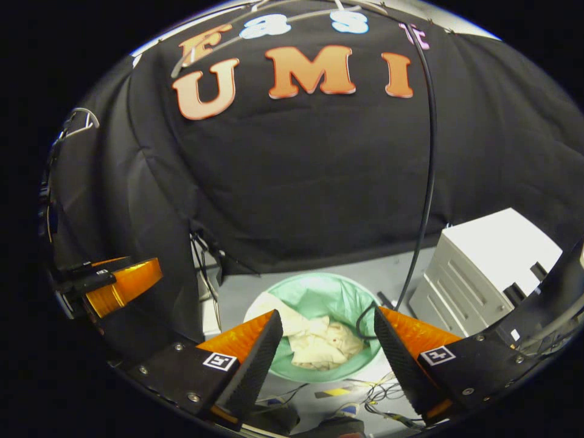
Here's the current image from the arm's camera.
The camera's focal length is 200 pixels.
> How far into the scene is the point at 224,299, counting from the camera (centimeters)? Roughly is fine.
The depth is 108 centimeters.
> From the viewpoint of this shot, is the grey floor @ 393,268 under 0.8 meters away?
Nope.
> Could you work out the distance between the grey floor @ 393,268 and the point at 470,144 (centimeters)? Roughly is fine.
It comes to 109 centimeters.
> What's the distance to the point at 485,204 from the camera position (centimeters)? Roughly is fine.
It's about 91 centimeters away.
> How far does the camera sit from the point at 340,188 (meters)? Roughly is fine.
The point at 340,188 sits about 0.94 meters away.
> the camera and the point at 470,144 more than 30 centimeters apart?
Yep.
